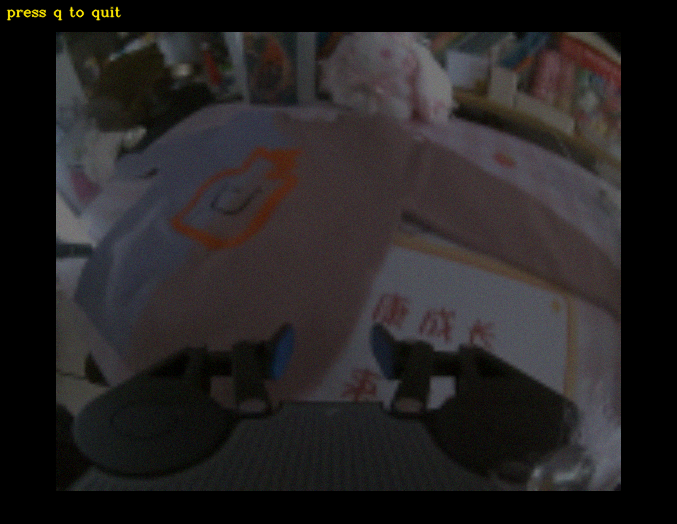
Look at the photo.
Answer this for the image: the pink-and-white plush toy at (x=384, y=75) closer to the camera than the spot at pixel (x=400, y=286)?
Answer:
No
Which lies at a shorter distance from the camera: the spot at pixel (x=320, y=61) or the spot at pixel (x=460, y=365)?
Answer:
The spot at pixel (x=460, y=365)
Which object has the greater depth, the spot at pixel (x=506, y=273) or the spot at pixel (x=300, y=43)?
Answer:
The spot at pixel (x=300, y=43)
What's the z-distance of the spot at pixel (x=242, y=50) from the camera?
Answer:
Around 0.417 m
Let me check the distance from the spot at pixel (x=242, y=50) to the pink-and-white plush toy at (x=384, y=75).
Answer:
Around 0.357 m
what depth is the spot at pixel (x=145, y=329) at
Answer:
Around 0.194 m
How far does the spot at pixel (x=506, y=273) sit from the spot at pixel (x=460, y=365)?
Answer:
Around 0.171 m
